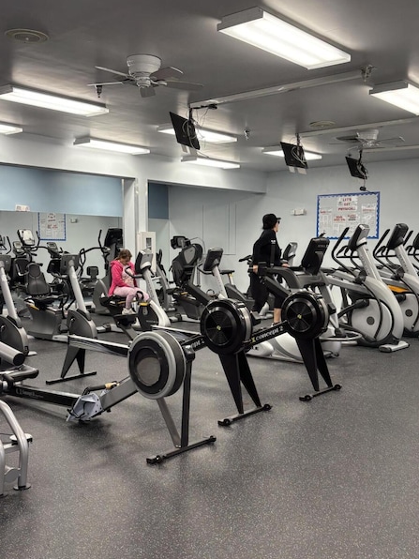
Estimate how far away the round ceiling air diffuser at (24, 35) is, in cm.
424.6
